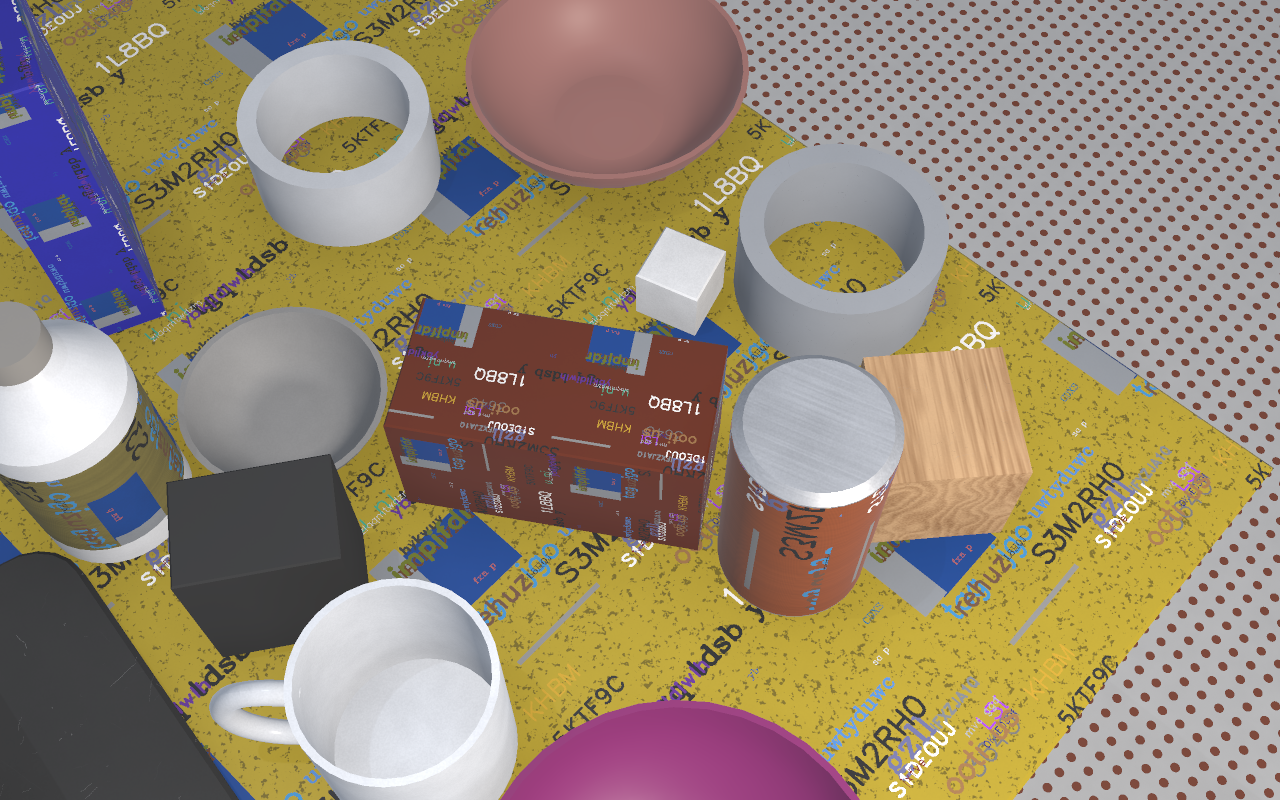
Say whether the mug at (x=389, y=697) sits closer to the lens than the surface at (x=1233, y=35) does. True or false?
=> true
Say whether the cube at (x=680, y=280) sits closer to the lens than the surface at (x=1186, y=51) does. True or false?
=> true
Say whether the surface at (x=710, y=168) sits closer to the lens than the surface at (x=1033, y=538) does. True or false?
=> false
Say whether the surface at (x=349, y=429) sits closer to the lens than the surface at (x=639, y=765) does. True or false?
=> false
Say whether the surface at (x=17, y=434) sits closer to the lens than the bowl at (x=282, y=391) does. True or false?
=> true
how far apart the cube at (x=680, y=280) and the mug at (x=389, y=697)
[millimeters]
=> 234 mm
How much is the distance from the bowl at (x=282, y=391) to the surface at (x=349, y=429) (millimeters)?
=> 41 mm
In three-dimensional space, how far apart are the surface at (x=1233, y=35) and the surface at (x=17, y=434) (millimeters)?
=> 1915 mm
